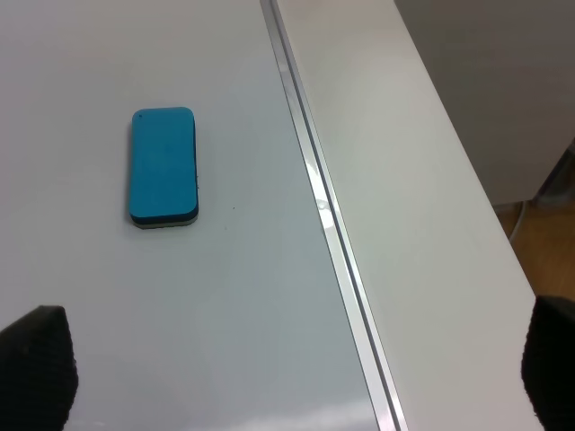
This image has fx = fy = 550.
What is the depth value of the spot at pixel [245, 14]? 59.3 cm
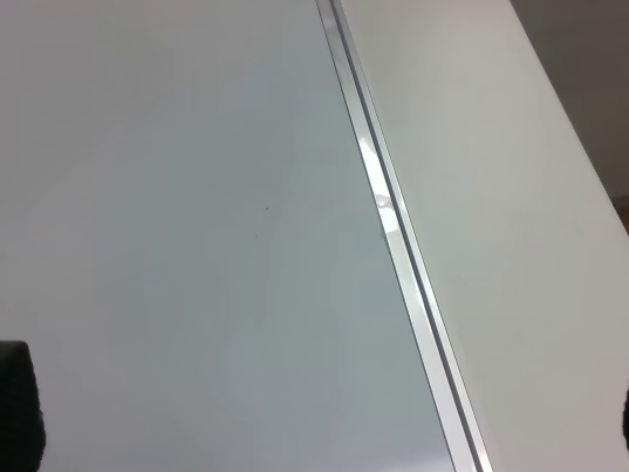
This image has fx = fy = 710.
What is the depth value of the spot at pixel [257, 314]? 38.9 cm
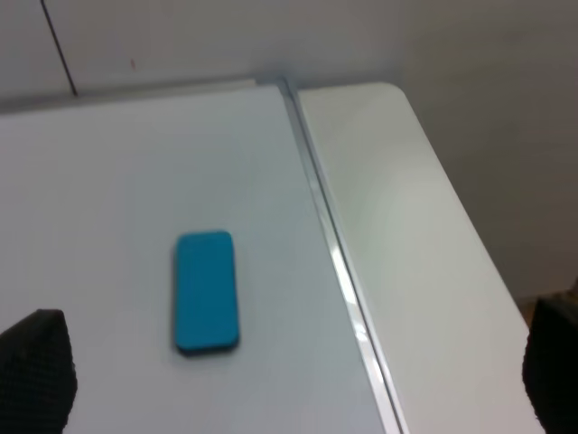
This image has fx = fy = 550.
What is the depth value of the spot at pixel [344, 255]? 50.2 cm
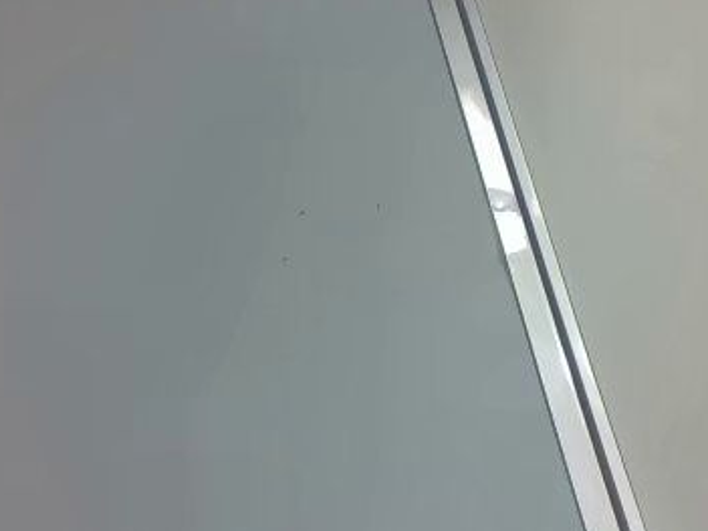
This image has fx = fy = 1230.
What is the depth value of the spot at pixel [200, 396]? 38.9 cm
